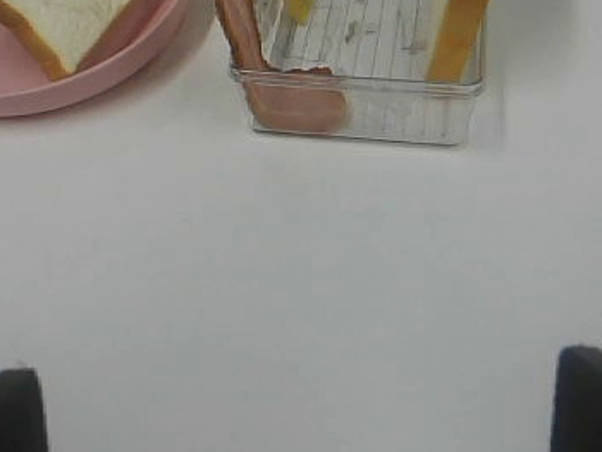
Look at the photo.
pixel (258, 14) compared to pixel (305, 232), nearer: Pixel (305, 232)
depth at pixel (592, 164): 45 cm
pixel (436, 90) compared to pixel (165, 442), nearer: Pixel (165, 442)
pixel (436, 90) distance from pixel (165, 442): 21 cm
pixel (396, 40) z-depth: 52 cm
estimated depth of pixel (554, 61): 51 cm
pixel (305, 232) to pixel (258, 14) dist: 15 cm
